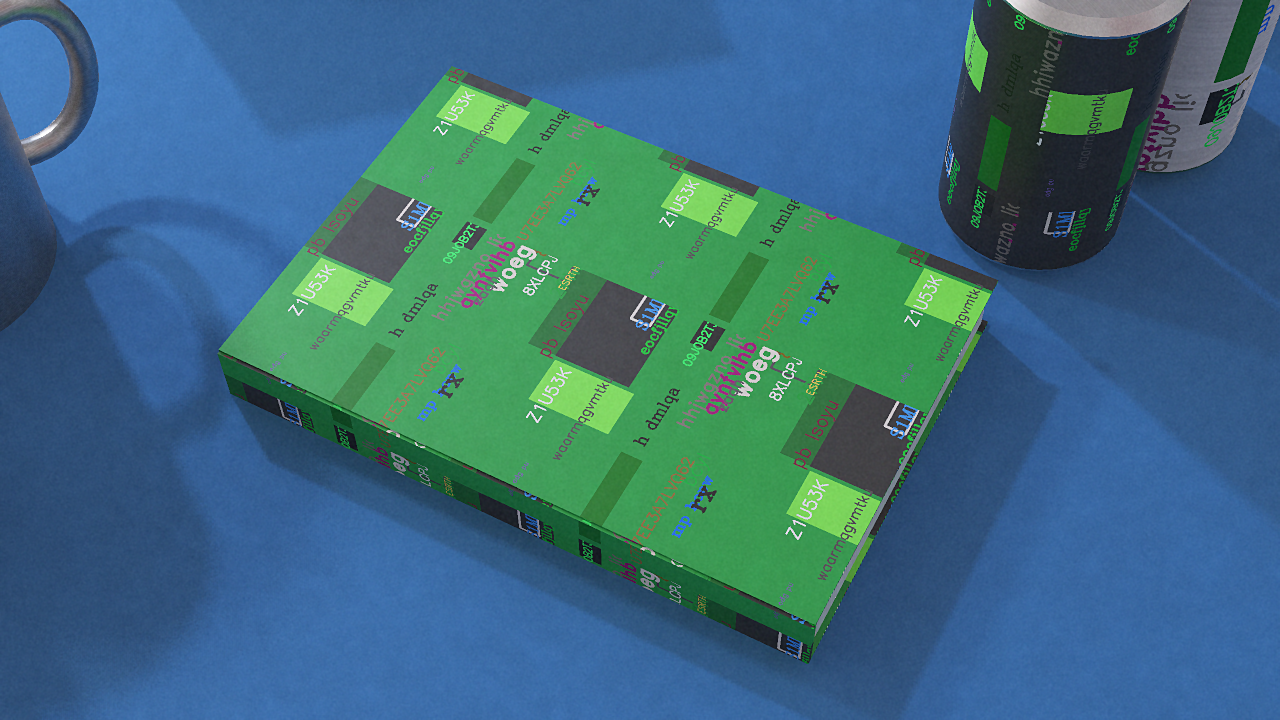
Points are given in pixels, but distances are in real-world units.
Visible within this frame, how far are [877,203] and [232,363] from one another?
0.239 m

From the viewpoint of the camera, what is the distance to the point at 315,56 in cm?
71.7

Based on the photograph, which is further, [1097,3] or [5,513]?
[5,513]

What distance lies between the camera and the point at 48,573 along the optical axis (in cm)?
58.3

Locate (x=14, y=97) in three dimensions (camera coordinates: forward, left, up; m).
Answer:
(0.705, 0.241, 0.101)

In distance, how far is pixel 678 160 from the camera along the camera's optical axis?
65.2cm

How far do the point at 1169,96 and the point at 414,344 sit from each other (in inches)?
10.90

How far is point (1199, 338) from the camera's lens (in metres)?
0.635

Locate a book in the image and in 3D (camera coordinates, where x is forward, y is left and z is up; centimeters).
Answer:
(618,354), at (60.2, 0.7, 0.2)

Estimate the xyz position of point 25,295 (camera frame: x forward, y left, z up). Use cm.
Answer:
(64.1, 21.5, 2.3)

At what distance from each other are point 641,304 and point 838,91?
0.145 m

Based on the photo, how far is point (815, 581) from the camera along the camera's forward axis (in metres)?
0.553

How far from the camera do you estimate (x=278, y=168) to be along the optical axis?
0.683 metres

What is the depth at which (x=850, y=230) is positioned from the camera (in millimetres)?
633

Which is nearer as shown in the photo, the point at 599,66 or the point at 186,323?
the point at 186,323

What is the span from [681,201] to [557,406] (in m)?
0.096

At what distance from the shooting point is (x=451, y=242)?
0.631 metres

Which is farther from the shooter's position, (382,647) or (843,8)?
(843,8)
